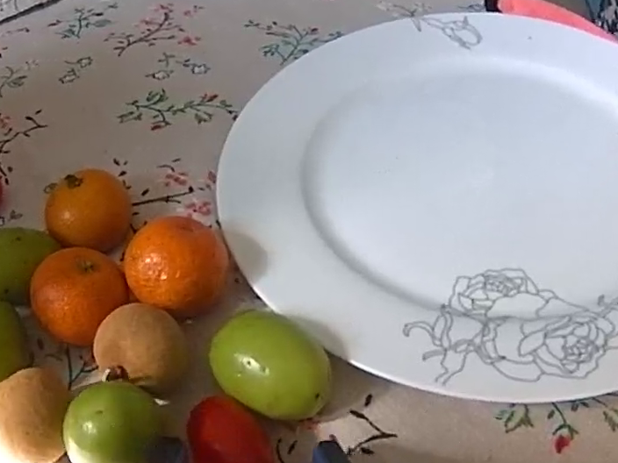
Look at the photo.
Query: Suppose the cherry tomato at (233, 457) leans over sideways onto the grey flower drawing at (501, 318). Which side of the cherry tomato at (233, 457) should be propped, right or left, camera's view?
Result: right
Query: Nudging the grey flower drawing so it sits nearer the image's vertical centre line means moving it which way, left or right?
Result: left
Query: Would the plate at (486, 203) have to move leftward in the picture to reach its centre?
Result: yes
